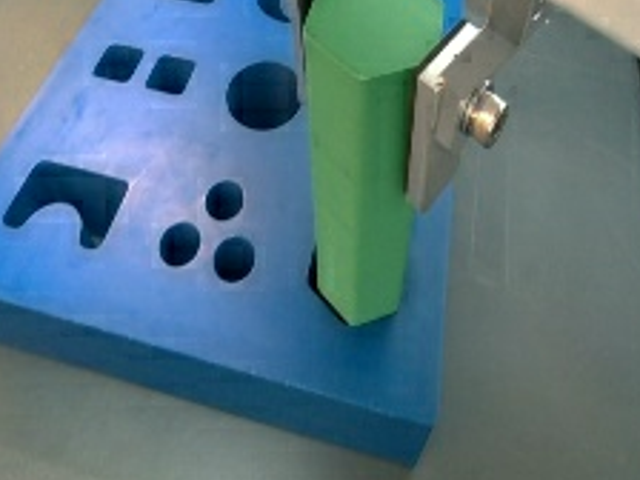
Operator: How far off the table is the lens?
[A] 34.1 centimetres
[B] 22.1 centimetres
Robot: B
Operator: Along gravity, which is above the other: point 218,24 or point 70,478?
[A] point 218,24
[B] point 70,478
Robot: A
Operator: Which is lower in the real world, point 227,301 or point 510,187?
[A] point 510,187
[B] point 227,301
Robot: A
